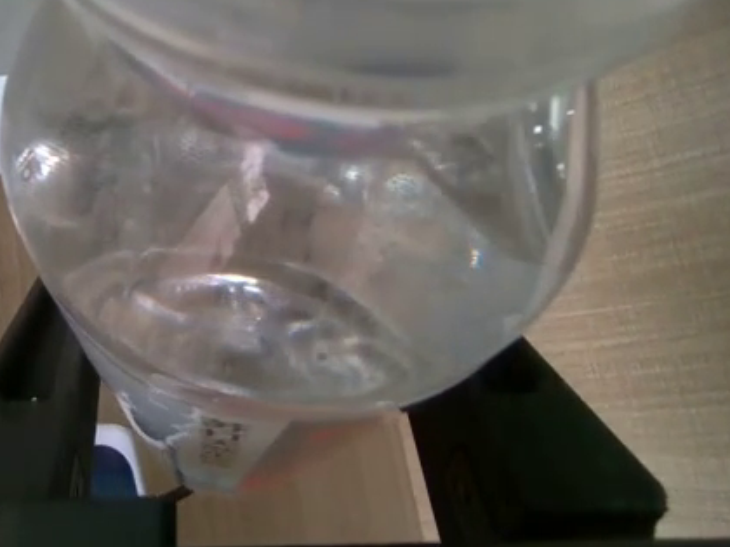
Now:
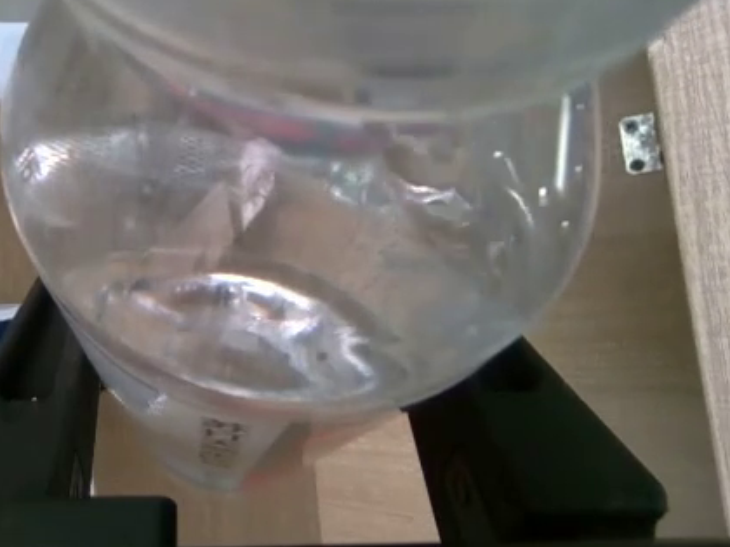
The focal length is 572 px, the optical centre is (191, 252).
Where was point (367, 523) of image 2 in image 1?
out of view
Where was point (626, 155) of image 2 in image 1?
out of view
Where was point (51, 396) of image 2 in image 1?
on the gripper
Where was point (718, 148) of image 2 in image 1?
out of view
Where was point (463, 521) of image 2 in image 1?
on the gripper
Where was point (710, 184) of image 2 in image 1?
out of view
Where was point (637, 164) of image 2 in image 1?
out of view
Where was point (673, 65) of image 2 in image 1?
out of view
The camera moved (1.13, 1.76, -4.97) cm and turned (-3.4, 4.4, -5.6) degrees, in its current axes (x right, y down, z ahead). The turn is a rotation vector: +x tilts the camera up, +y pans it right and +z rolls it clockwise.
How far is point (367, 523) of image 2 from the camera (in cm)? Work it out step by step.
Match in image 1: out of view, so can't triangulate
Depth by eye ≈ 40.1 cm
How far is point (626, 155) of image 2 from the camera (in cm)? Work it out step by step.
Match in image 1: out of view, so can't triangulate
Depth by eye ≈ 33.0 cm
